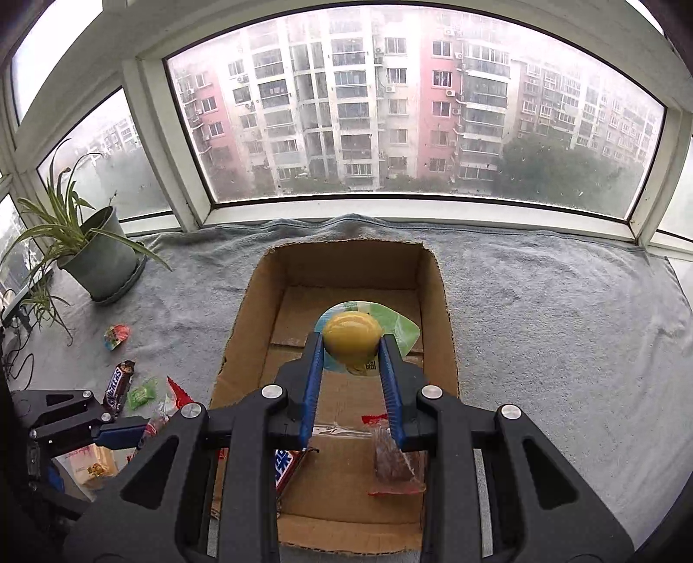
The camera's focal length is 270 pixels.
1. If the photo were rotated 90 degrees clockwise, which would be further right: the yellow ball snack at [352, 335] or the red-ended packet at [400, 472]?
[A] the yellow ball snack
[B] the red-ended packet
[A]
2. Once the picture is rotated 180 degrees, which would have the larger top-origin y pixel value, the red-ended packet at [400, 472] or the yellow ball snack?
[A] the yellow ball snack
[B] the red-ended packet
[A]
